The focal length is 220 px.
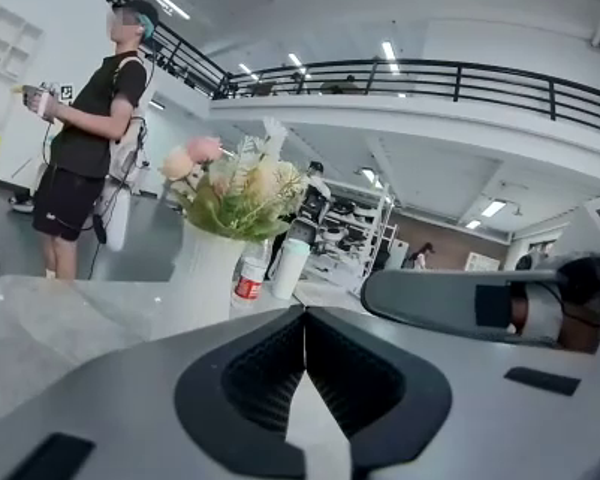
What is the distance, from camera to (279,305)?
692 mm

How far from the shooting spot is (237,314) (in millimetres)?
547

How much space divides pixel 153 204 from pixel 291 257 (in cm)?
594.0

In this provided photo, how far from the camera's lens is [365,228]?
278.5 centimetres

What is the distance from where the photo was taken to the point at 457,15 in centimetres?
225.8

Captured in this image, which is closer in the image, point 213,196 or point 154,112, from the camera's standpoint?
point 213,196

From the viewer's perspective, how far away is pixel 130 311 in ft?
1.254

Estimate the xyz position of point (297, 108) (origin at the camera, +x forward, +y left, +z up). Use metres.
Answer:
(3.365, 0.055, 2.193)

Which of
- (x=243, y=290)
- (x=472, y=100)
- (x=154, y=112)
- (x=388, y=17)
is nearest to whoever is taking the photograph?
(x=243, y=290)

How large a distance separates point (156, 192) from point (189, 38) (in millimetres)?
5889

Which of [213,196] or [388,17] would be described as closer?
[213,196]

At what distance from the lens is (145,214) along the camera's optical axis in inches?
163.49

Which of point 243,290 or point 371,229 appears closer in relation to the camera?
point 243,290

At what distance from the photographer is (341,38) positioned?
15.720 ft

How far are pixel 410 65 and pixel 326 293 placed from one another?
3.787 metres

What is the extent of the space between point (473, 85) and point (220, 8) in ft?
23.455

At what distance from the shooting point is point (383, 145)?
3.680m

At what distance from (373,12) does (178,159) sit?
5.530m

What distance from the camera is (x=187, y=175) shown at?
0.222 m

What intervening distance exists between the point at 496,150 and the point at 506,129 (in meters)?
0.305

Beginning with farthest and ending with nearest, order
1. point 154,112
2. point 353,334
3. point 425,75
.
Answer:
point 154,112 → point 425,75 → point 353,334

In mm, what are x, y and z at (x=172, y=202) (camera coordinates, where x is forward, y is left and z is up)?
(5976, 3677, 988)

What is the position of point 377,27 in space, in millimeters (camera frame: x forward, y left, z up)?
(4086, -2048, 5400)
